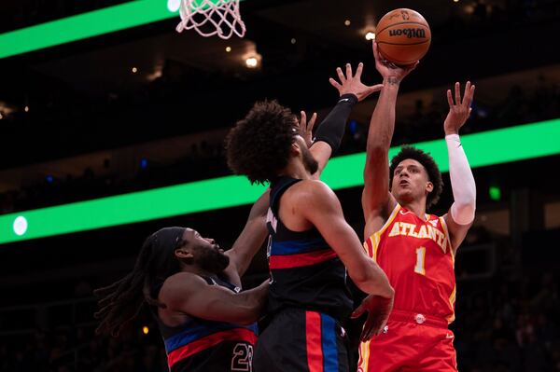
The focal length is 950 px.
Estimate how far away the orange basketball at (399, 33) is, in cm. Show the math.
Endpoints: (403, 8), (403, 66)
Physical span ≈ 30.0 cm
Span in the image = 66 − 8 = 58 px
Distance = focal length × physical span / span in the image = 950 × 30.0 / 58 = 491.4 cm
